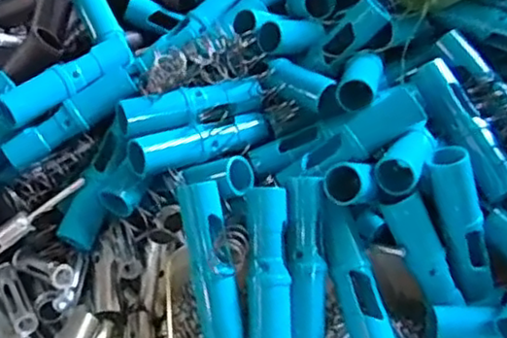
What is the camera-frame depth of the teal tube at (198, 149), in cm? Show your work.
Opposite edges: (128, 162), (269, 126)
Real size parallel to the image plane: about 11.6 cm
Size in the image = sqrt((269 - 128)^2 + (162 - 126)^2) = 146 px
Focal length: about 660 px
Depth = focal length * real size / size in the image = 660 * 11.6 / 146 = 52.4 cm
